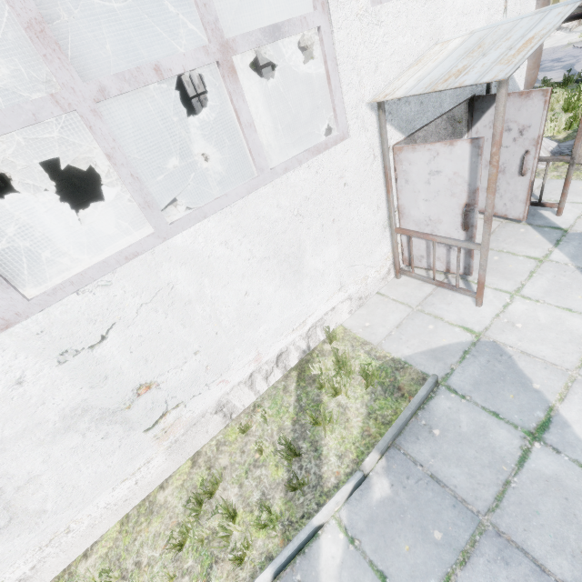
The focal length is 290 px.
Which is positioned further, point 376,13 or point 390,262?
point 390,262

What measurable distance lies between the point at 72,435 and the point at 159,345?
1.18 m

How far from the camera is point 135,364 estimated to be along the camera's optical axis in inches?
121

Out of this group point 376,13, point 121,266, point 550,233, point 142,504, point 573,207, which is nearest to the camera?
point 121,266

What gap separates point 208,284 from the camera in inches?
130

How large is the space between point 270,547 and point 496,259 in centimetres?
541

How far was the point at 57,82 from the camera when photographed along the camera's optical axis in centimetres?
212

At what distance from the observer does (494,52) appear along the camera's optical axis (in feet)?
10.0

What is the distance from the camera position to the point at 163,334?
3164mm

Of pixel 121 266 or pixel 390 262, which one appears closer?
pixel 121 266

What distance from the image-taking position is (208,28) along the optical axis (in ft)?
8.29

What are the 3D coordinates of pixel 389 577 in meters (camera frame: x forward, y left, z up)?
(2.55, -0.86, -2.51)

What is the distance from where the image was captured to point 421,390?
3.59m

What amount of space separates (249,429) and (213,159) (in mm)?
11636

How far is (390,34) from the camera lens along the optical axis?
365 centimetres

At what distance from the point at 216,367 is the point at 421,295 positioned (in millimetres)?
3557

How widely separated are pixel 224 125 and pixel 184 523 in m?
11.3

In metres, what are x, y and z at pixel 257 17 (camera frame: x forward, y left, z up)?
(10.10, 1.15, 9.49)

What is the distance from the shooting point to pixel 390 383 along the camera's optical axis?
3936 millimetres

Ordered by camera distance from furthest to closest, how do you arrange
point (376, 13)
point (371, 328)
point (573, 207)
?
point (573, 207), point (371, 328), point (376, 13)

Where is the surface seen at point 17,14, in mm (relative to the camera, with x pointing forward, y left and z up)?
(1883, 1768, 1792)

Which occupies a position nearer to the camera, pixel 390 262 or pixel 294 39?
pixel 390 262

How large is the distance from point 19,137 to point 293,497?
20.2 metres
